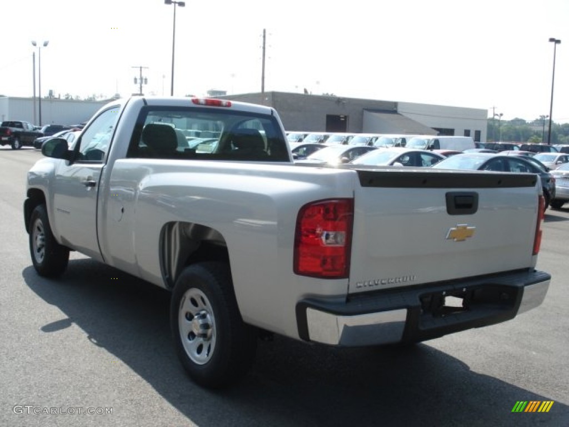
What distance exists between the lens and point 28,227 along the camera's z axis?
7676 mm

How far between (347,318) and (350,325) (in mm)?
50

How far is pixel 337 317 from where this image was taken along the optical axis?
3.39 metres

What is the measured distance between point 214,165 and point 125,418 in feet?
5.77

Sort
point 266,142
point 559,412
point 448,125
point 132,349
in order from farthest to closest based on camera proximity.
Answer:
point 448,125 → point 266,142 → point 132,349 → point 559,412

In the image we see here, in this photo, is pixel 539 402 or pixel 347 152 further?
pixel 347 152

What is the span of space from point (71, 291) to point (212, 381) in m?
3.20

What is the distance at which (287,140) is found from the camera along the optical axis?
6.66 meters

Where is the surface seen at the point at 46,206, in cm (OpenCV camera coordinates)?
(-266, -8, 700)

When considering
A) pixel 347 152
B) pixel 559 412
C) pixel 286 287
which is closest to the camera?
pixel 286 287

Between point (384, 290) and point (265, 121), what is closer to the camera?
point (384, 290)

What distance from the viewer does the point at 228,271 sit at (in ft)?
13.9

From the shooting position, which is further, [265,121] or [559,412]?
[265,121]

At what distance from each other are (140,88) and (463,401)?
4894 cm

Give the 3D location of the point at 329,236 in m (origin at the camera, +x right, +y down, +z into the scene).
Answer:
(0.25, 0.13, 3.49)

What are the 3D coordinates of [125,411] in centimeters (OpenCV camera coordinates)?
(-102, 127, 400)

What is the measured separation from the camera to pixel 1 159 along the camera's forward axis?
3297 centimetres

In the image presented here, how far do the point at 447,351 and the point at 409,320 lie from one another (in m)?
1.97

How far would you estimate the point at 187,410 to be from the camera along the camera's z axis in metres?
4.06

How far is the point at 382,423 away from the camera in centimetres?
398

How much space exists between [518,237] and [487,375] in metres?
1.17

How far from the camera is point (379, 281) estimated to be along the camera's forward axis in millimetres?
3676

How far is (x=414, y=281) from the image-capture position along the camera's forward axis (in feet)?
12.7
